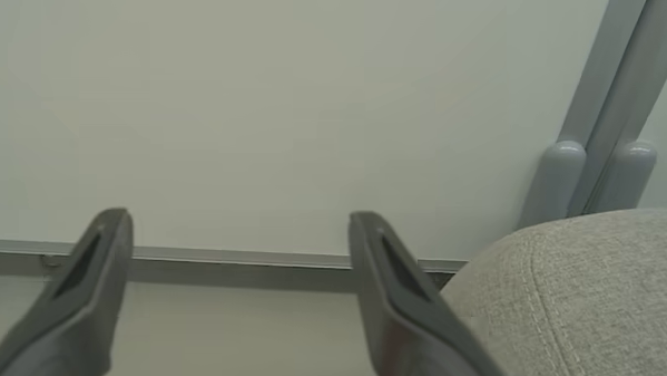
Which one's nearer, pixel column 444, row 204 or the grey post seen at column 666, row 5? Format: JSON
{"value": "grey post seen at column 666, row 5"}

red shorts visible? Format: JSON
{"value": false}

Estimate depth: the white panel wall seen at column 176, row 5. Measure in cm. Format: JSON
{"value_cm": 45.1}

